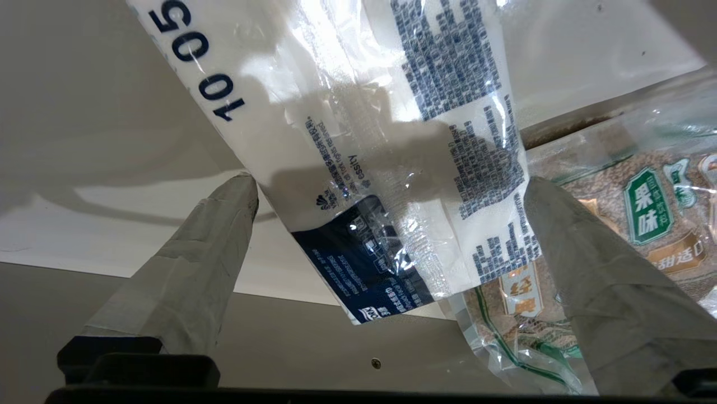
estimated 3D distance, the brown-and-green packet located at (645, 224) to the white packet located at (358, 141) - 19 cm
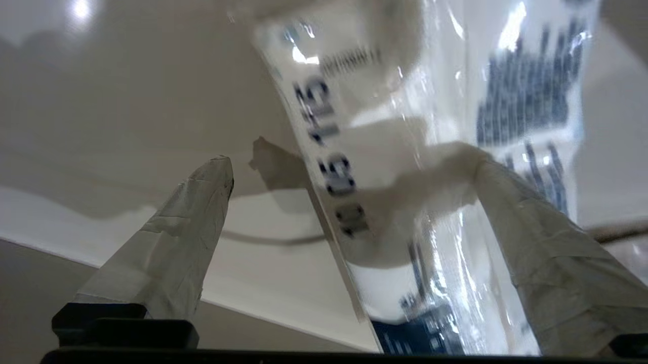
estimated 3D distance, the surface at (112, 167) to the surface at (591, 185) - 27 cm
